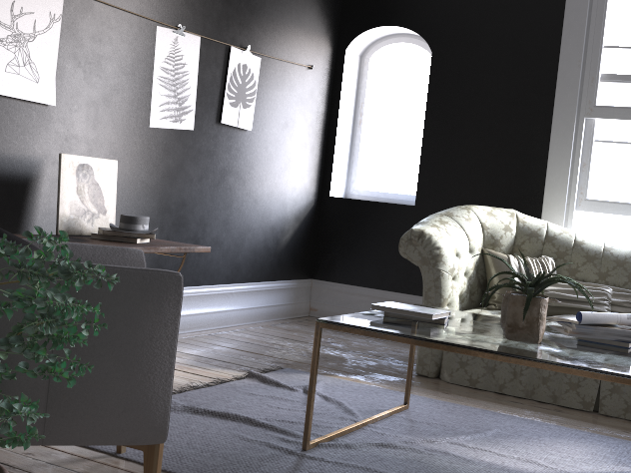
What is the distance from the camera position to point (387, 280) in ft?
24.9

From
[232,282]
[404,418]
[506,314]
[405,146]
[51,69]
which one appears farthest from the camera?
[405,146]

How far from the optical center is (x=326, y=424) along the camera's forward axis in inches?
166

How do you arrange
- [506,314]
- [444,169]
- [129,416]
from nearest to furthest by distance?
[129,416] < [506,314] < [444,169]

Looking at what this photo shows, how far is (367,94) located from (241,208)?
194 cm

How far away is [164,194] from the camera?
605 cm

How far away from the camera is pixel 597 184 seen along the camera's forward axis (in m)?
6.70

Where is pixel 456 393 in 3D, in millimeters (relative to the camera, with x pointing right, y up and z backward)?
(840, -934, -5250)

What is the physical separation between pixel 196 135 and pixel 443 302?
2.11 metres

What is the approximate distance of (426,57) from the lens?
307 inches

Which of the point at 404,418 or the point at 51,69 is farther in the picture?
the point at 51,69

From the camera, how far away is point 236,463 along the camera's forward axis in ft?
11.5

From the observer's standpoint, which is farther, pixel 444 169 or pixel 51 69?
pixel 444 169

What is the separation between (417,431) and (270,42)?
12.2ft

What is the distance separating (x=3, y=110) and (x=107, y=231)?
2.77 feet

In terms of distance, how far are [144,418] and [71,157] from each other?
2465 millimetres

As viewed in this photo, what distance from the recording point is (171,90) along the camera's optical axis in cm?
598

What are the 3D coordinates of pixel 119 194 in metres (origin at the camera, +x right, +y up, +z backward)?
(-1.24, 0.27, -5.67)

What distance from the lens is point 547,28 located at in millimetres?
6934

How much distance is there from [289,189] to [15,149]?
9.51ft

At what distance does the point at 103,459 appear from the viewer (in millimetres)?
3427

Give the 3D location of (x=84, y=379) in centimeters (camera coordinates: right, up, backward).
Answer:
(-69, -43, -271)

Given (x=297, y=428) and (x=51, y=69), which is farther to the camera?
(x=51, y=69)
